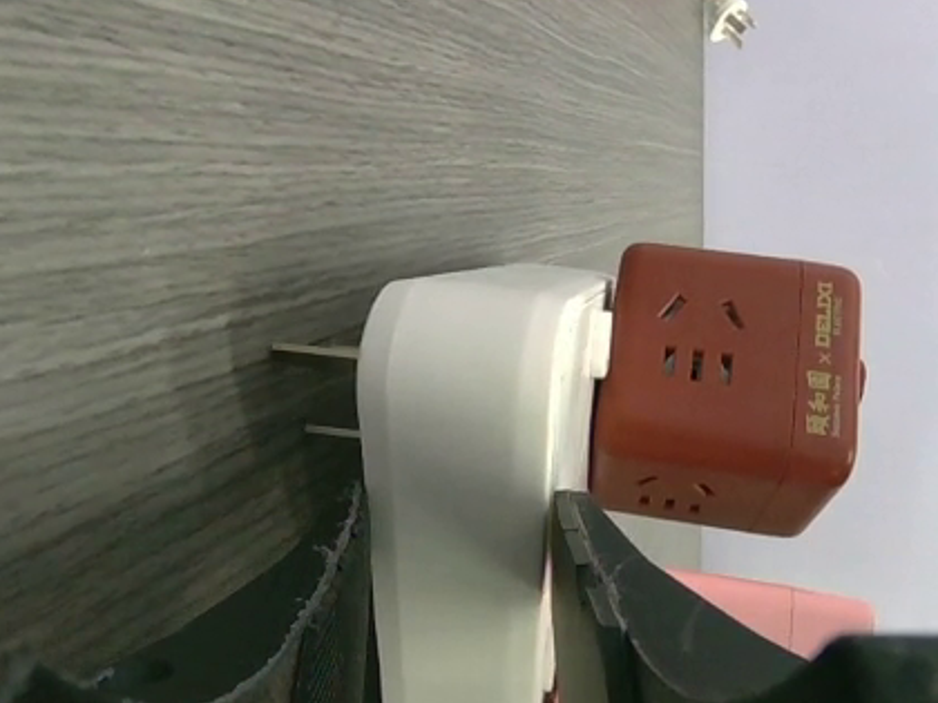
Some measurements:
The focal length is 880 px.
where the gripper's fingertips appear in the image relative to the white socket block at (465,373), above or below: Below.
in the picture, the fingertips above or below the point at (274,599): Above.
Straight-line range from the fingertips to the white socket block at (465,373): 3.1 centimetres.
